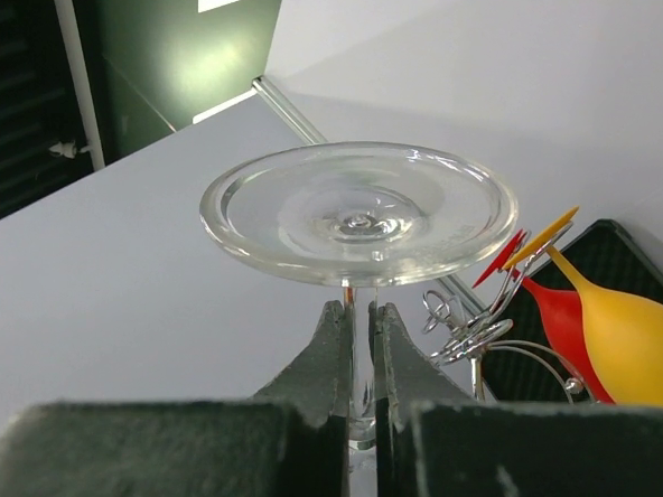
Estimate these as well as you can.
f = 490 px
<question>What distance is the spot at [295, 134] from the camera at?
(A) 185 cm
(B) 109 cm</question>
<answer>B</answer>
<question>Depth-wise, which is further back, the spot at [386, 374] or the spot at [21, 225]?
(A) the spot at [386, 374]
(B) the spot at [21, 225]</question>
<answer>B</answer>
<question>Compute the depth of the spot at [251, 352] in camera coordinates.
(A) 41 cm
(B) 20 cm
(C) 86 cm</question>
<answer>C</answer>
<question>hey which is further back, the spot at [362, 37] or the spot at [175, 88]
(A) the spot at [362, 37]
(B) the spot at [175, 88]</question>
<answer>B</answer>
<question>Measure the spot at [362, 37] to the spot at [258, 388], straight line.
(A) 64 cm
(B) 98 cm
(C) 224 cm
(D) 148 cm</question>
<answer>A</answer>
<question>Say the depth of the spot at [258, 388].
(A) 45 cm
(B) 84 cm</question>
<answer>B</answer>
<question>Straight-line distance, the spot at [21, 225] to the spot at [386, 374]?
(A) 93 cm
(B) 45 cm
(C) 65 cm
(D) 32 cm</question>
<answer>A</answer>
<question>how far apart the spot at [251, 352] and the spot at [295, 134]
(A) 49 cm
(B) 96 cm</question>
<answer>A</answer>
